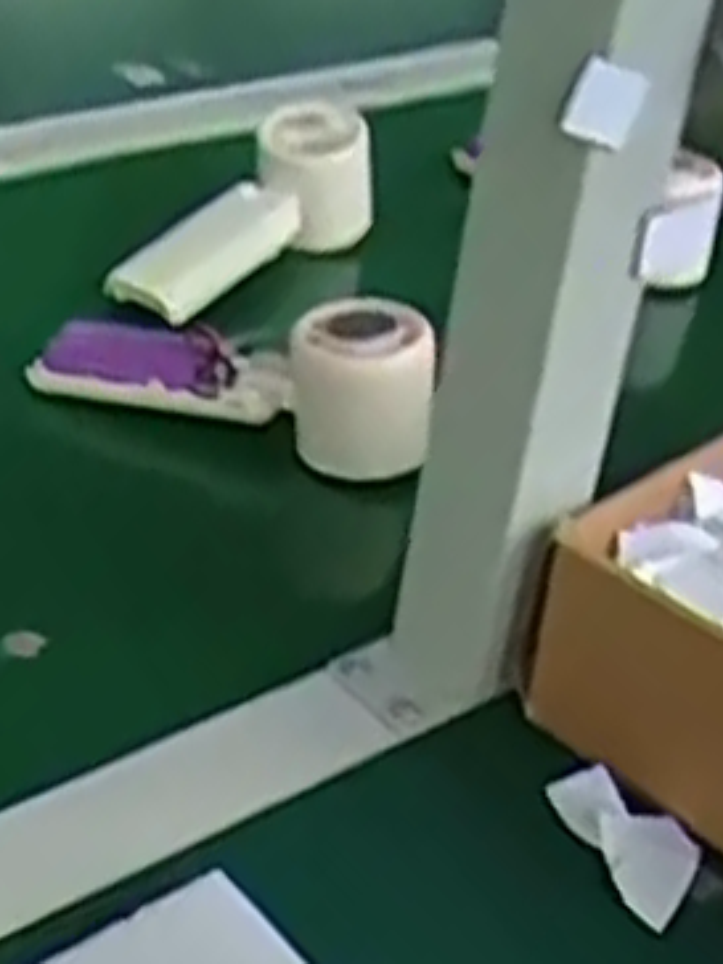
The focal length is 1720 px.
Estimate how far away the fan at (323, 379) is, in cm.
69.7
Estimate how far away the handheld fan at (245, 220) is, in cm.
83.6
